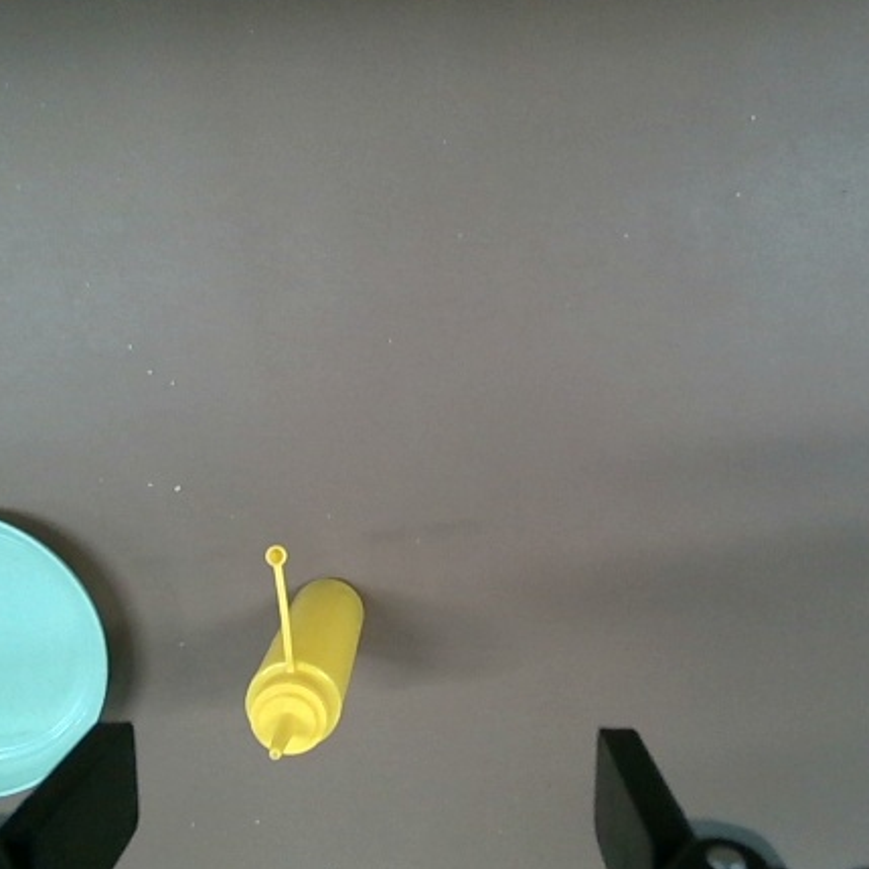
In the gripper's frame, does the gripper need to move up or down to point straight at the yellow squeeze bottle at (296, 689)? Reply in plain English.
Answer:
The gripper should go down.
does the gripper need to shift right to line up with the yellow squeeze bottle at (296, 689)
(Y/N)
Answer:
N
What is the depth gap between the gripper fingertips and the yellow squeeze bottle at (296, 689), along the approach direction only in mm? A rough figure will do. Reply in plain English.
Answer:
Estimated 204 millimeters.
